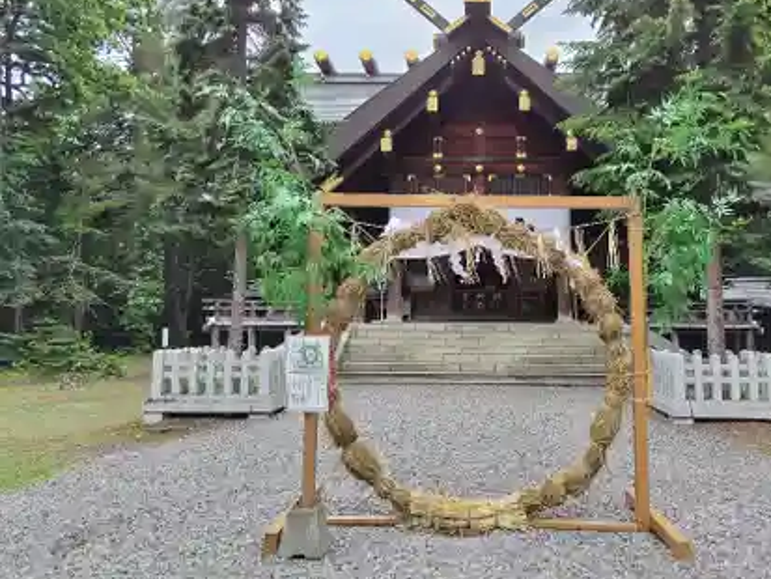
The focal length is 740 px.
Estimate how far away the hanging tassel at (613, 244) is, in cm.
517.6
